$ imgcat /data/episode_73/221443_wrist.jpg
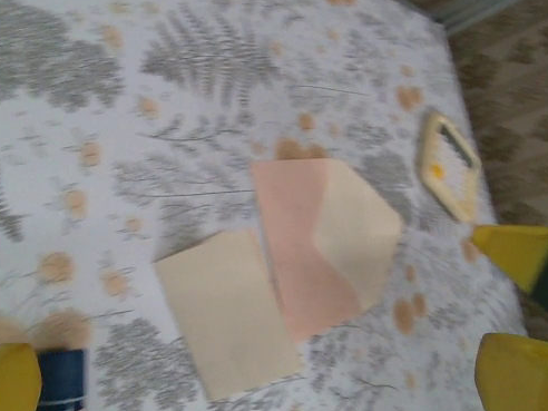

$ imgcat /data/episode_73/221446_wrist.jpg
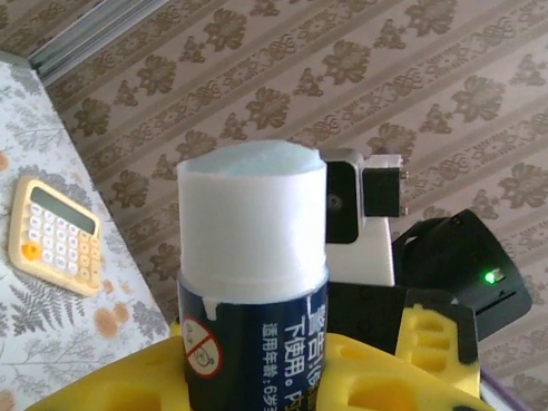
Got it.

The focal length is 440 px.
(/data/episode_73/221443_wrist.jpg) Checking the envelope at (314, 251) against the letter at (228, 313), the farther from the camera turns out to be the envelope.
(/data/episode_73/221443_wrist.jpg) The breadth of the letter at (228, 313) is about 2.9 inches.
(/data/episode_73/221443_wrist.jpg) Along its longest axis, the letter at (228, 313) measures 4.3 inches.
